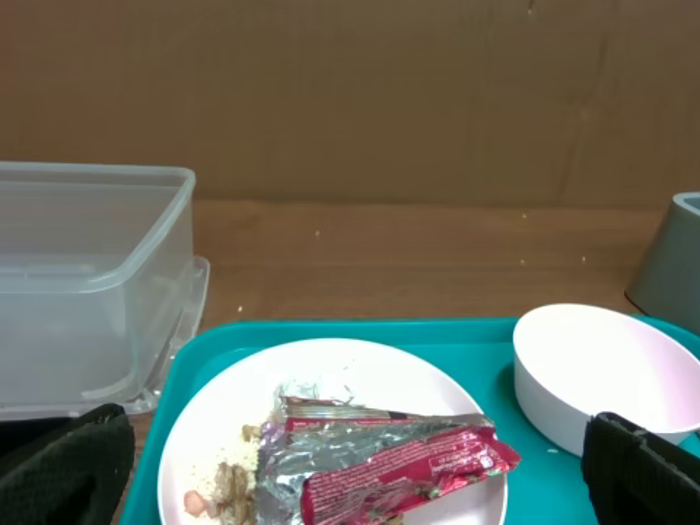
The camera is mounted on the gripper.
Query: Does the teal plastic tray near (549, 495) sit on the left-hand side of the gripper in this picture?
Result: No.
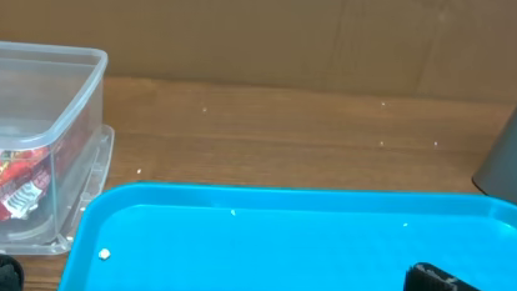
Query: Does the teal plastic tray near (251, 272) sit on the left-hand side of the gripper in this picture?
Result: No.
